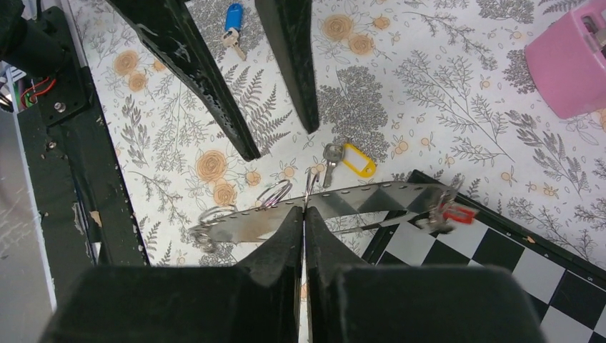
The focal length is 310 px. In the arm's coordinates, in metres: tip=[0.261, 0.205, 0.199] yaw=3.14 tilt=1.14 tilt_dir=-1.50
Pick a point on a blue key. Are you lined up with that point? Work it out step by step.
Blue key: pixel (234, 25)
Where the gripper would land, going straight down: (336, 237)
Error right in the picture: about -0.128 m
Error up in the picture: about 0.284 m
Picture right, in the arm's axes = (cos(yaw), sin(yaw)) = (cos(3.14), sin(3.14)) = (-1.000, 0.002)
Picture up, in the arm's axes = (-sin(yaw), cos(yaw)) = (-0.002, -1.000)
Move = error right * picture right + error up * picture up = -0.128 * (-1.000, 0.002) + 0.284 * (-0.002, -1.000) = (0.127, -0.284) m
Target = tip + move = (0.261, 0.205) + (0.127, -0.284) = (0.388, -0.079) m
Length of the move = sqrt(0.127^2 + (-0.284)^2) = 0.311 m
Lined up (within 0.02 m)? 0.311 >= 0.02, so no
